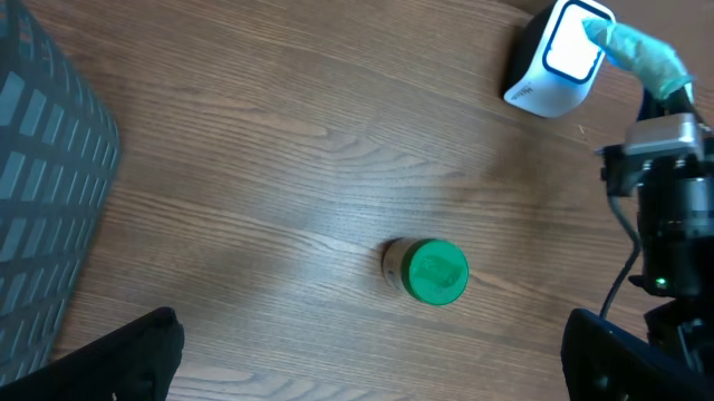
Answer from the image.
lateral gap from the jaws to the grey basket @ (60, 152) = Left: 196 mm
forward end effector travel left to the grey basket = 155 mm
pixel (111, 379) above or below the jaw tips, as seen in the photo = Below
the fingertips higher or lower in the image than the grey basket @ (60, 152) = Lower
